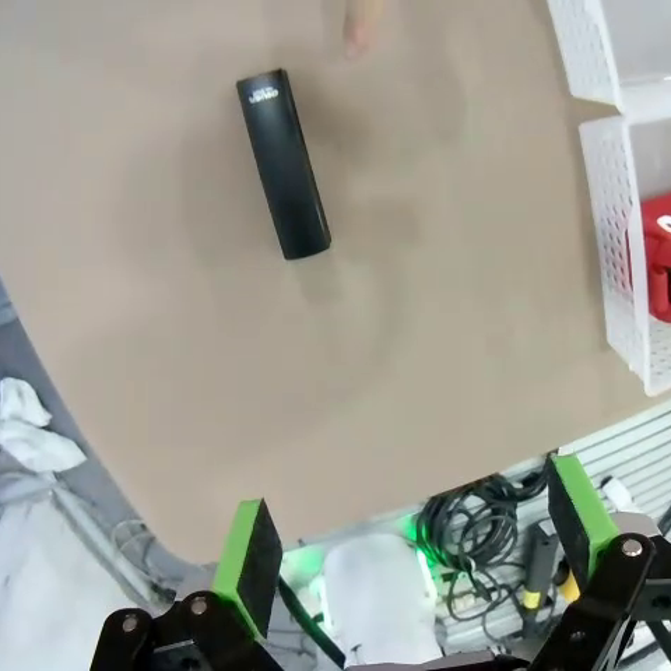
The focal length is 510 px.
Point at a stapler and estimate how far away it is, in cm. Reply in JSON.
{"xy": [284, 164], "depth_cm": 26.9}
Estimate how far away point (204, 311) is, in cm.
34.3
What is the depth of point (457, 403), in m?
0.419
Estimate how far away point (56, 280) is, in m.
0.308
